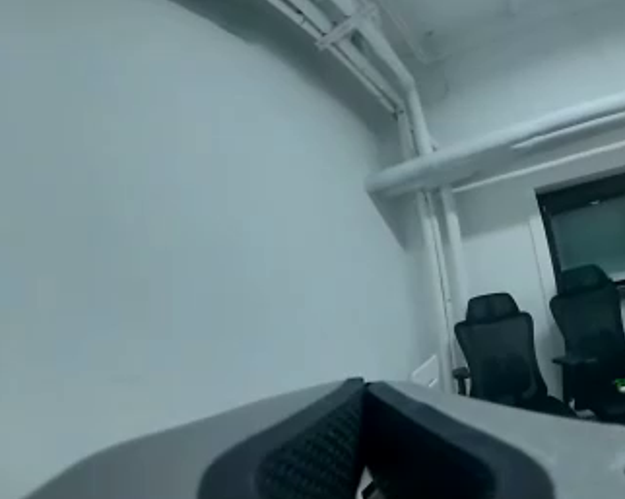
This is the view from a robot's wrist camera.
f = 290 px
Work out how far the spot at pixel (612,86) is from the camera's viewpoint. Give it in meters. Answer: approximately 1.258 m
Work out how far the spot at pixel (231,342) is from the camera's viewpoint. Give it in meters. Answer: approximately 1.099 m
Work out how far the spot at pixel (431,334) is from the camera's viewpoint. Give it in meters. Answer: approximately 2.195 m
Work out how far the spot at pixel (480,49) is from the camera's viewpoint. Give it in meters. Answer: approximately 1.893 m
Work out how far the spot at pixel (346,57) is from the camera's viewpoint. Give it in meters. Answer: approximately 1.707 m
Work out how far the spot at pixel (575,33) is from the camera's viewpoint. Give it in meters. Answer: approximately 1.389 m
